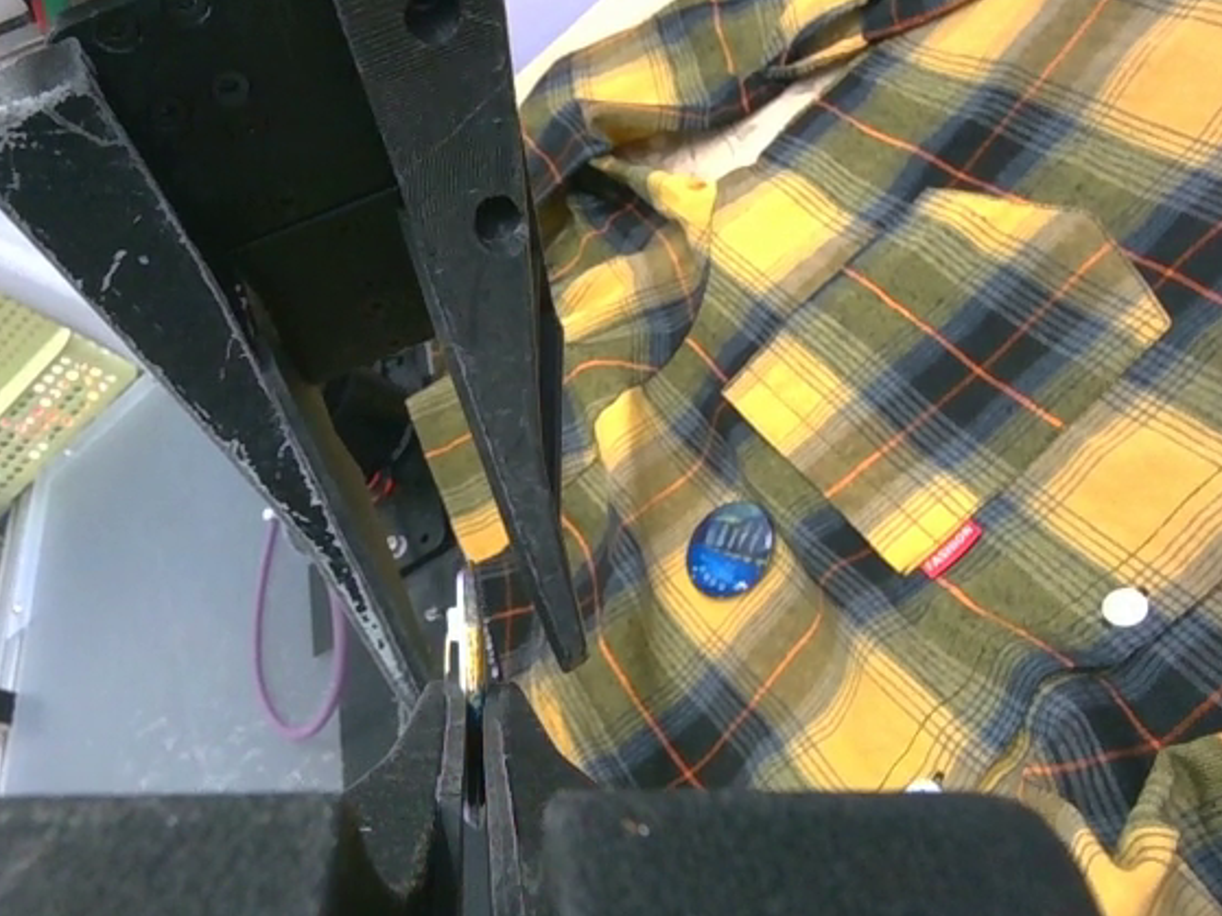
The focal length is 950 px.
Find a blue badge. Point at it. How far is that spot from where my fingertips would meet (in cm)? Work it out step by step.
Where the fingertips would meet: at (476, 694), depth: about 14.6 cm
Blue badge: at (733, 547), depth: about 40.7 cm
Ahead = object depth - fingertip depth = 40.7 - 14.6 = 26.1 cm
Right of the fingertips: about 10.6 cm
Down from the fingertips: about 0.1 cm
Total distance = sqrt(ahead^2 + right^2 + down^2) = sqrt(26.1^2 + 10.6^2 + 0.1^2) = 28.2 cm
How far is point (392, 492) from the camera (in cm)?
57.9
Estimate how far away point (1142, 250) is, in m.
0.345
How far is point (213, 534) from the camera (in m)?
0.707
